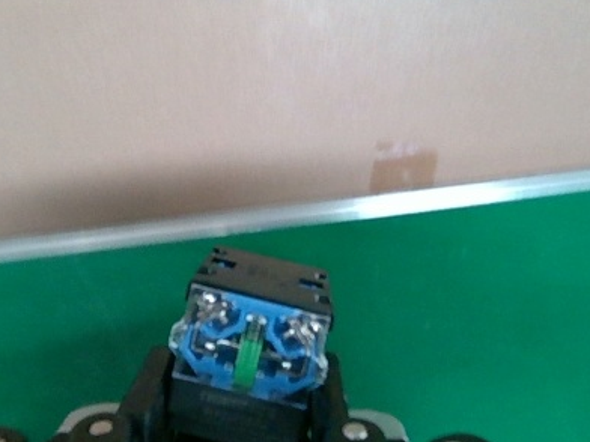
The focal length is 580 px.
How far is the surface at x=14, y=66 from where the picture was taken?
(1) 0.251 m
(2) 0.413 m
1

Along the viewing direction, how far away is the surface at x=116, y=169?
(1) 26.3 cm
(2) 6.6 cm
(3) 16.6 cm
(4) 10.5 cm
1

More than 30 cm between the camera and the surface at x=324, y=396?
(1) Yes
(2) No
2

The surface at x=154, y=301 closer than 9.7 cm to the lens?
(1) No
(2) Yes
1

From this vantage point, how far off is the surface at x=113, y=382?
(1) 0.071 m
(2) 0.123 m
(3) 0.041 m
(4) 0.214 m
4

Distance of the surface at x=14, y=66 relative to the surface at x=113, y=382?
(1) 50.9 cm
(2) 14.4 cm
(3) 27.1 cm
2

